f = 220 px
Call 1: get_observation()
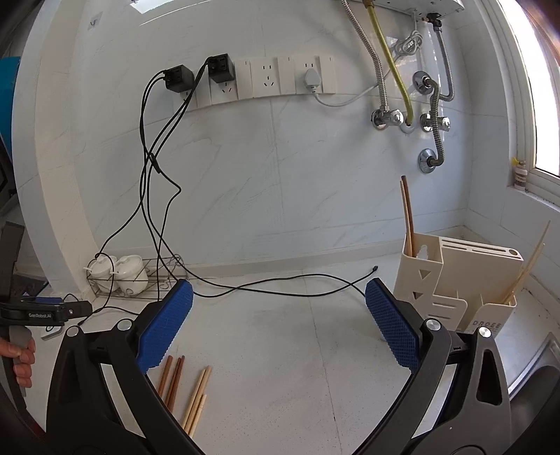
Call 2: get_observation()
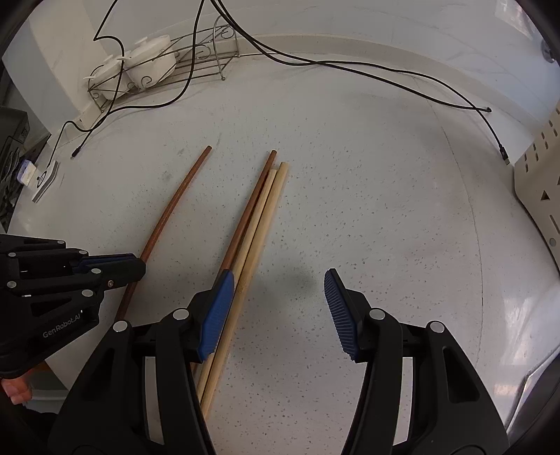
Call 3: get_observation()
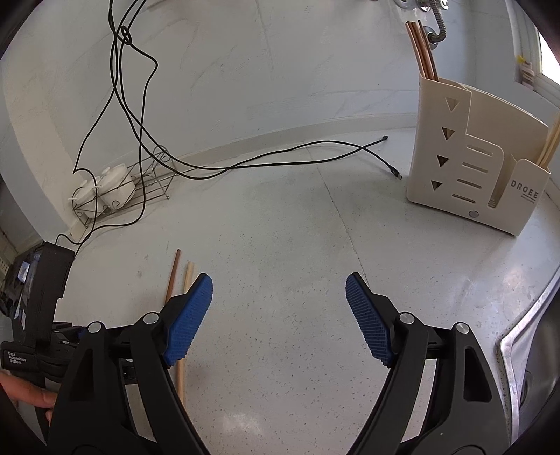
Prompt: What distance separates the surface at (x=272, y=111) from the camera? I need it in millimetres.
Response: 417

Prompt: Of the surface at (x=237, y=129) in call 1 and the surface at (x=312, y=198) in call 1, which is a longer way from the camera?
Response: surface at (x=312, y=198) in call 1

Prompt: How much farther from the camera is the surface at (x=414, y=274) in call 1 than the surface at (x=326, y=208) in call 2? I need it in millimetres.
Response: 66

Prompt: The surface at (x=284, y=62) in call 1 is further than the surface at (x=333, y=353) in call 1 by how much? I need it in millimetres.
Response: 56

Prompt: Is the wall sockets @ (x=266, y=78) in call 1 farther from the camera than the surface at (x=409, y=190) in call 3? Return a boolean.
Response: true

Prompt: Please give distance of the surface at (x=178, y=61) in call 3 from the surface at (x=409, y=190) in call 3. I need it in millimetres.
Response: 477

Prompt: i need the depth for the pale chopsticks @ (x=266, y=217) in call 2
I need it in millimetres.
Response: 162

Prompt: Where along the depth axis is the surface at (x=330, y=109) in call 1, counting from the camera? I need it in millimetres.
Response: 405

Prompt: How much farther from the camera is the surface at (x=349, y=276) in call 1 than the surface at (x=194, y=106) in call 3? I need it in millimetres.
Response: 95

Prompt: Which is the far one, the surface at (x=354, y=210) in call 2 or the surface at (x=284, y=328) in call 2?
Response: surface at (x=354, y=210) in call 2

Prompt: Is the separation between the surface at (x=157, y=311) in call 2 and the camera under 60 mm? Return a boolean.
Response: false

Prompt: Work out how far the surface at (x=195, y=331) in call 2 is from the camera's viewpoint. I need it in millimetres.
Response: 70

